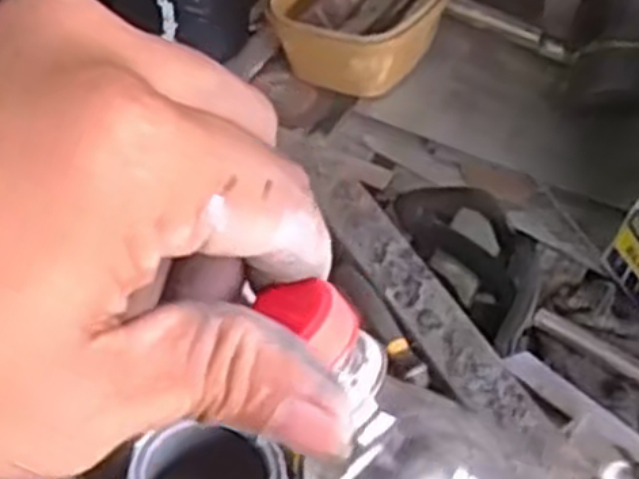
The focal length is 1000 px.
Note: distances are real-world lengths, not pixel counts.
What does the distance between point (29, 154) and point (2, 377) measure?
4.0 cm

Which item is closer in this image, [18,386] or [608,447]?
[18,386]

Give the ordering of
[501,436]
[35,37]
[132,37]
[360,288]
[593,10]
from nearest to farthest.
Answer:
[35,37] < [132,37] < [501,436] < [360,288] < [593,10]

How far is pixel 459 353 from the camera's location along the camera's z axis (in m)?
0.786

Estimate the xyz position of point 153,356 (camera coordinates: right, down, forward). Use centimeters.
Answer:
(-3.3, 2.3, 19.6)

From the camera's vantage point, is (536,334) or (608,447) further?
(536,334)

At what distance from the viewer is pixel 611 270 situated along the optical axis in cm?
88.8

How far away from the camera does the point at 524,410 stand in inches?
29.92

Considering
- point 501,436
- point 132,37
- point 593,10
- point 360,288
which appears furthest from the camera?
point 593,10

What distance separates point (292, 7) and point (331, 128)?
12.9cm

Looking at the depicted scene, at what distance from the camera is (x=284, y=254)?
213mm

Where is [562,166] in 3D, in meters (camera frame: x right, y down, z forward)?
(0.229, -0.068, 0.985)

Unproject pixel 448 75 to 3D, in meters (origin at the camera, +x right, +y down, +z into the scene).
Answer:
(0.131, -0.168, 1.065)

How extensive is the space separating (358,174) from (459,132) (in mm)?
143

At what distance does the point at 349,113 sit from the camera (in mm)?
1005

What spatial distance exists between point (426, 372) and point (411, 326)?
0.133 ft

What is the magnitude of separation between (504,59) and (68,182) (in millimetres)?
946

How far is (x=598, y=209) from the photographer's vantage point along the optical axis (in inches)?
36.38

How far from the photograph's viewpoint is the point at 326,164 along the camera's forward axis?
2.971ft

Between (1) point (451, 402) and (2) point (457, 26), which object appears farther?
(2) point (457, 26)

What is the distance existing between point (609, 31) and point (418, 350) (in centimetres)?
38.3

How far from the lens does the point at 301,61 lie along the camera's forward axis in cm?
101.5

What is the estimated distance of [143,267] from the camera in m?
0.176
